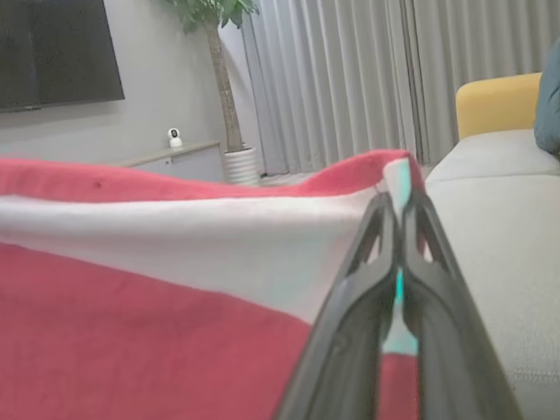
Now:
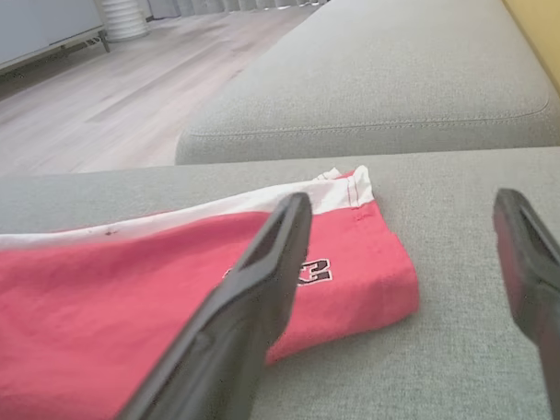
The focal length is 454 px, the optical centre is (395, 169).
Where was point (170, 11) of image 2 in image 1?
[281, 169]
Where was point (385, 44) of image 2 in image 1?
[468, 272]
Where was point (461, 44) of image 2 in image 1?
[538, 276]
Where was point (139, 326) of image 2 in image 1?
out of view
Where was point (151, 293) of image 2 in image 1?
out of view
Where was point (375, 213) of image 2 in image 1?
out of view
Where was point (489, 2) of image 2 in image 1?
out of view
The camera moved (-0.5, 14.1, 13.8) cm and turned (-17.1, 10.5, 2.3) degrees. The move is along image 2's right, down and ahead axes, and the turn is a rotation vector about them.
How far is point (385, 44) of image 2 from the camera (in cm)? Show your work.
Same point in image 1: (468, 272)
Lens distortion: small
With the camera's turn undone = (468, 272) rotated by (17.1, -10.5, -2.3) degrees = (384, 133)
Parallax in y = 133 − 44 = 89 px
Pixels from centre = 133 − 169 = -36 px
Depth = (focal length × move down − pixels from centre × move ahead) / parallax = (454 × 14.1 − (-36) × 13.8) / 89 = (6401.4 − (-496.8)) / 89 = 6898.2 / 89 = 77.5 cm
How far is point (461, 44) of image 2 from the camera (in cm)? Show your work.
Same point in image 1: (538, 276)
Lens distortion: small
With the camera's turn undone = (538, 276) rotated by (17.1, -10.5, -2.3) degrees = (449, 133)
Parallax in y = 133 − 44 = 89 px
Pixels from centre = 133 − 169 = -36 px
Depth = (focal length × move down − pixels from centre × move ahead) / parallax = (454 × 14.1 − (-36) × 13.8) / 89 = (6401.4 − (-496.8)) / 89 = 6898.2 / 89 = 77.5 cm
